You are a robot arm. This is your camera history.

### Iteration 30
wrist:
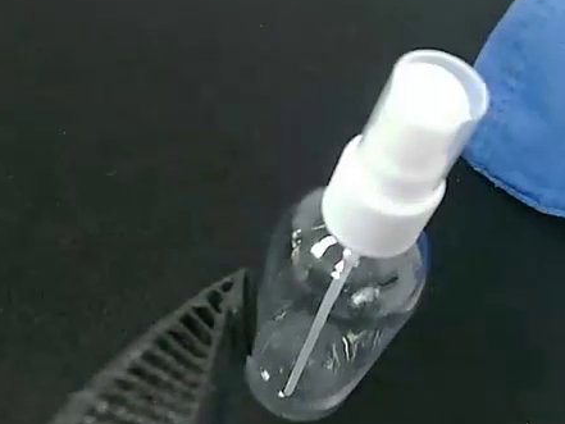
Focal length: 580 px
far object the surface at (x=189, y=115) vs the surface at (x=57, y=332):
The surface at (x=189, y=115)

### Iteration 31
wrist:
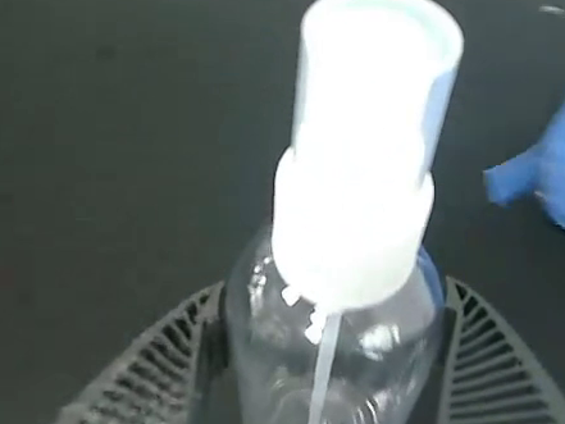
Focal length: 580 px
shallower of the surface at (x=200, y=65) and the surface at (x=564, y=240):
The surface at (x=564, y=240)
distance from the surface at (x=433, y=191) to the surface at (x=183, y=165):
4.6 in
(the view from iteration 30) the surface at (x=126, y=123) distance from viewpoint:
9.8 in

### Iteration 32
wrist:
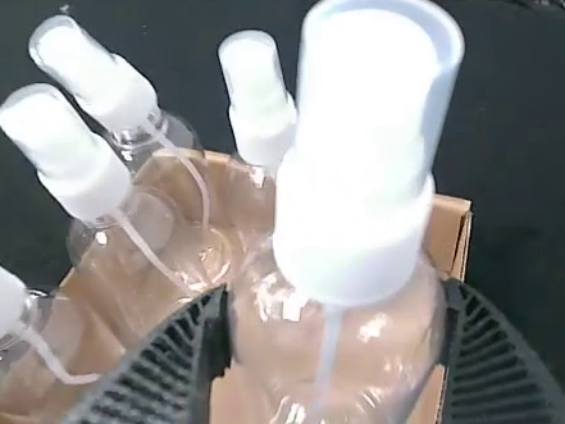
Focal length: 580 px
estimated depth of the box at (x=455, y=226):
9.5 in
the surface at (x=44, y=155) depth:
6.5 in
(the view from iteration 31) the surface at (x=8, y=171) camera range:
10.5 in

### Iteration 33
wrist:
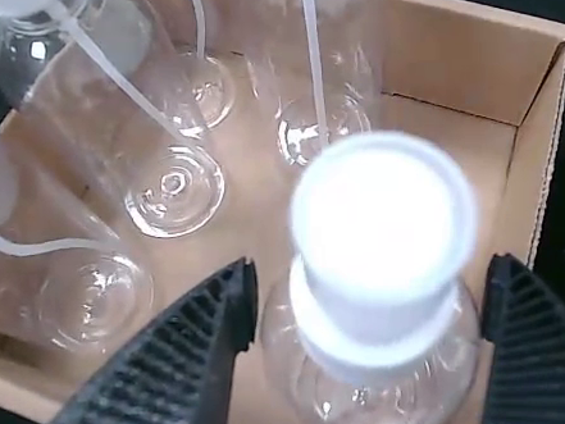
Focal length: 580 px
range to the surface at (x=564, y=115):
8.3 in
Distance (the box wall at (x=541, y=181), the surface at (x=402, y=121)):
2.9 in
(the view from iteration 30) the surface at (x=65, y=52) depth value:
10.4 in
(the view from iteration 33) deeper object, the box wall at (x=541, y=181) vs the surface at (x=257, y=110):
The surface at (x=257, y=110)
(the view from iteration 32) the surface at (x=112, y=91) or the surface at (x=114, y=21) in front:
The surface at (x=112, y=91)
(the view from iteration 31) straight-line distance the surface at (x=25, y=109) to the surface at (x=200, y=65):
3.4 in
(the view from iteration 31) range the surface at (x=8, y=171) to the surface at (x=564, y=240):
9.8 in
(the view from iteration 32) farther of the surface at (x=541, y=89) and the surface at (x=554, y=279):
The surface at (x=541, y=89)
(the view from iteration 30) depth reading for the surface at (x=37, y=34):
10.5 in
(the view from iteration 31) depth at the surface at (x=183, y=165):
10.7 in
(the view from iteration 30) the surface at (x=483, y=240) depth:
9.2 in
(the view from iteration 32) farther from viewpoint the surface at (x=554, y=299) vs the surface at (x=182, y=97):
The surface at (x=182, y=97)
